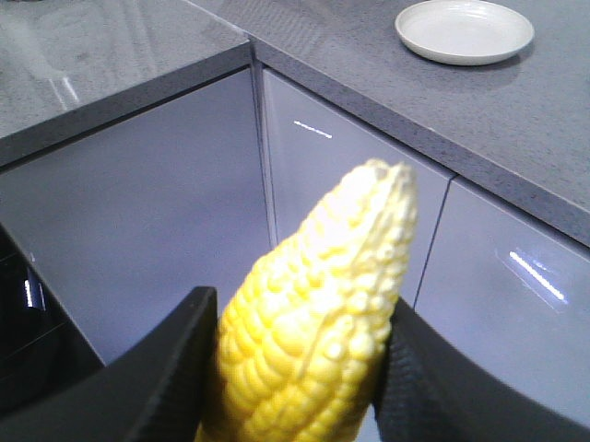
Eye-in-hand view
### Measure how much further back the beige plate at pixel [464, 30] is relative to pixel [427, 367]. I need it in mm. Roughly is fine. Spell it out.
six hundred fifty-five millimetres

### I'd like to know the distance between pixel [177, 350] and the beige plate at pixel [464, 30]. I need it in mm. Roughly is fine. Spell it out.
seven hundred seventy-six millimetres

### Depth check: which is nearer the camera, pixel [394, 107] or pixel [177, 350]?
pixel [177, 350]

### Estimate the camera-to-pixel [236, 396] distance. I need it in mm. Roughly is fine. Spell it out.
ninety-one millimetres

